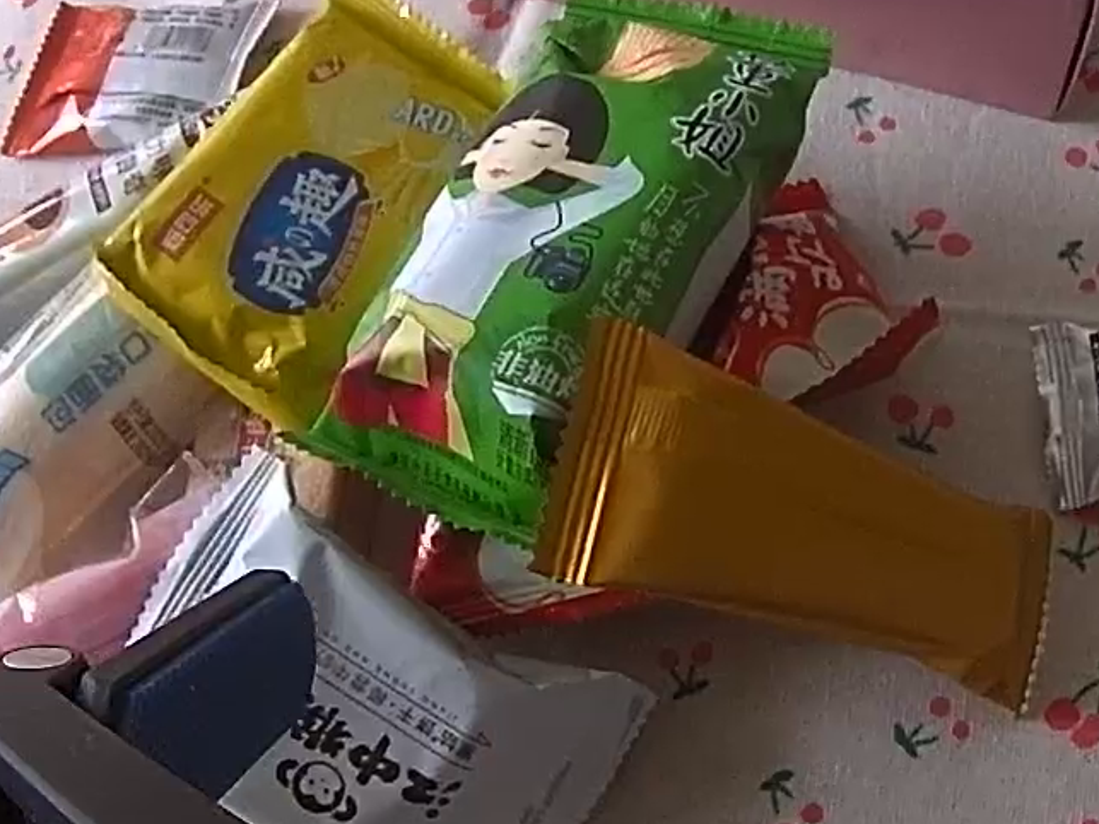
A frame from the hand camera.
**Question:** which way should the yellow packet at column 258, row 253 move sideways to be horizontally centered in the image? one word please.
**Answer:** right

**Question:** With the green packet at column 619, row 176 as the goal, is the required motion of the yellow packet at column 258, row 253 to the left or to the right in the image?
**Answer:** right

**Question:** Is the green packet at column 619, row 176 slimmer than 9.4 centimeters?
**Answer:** yes

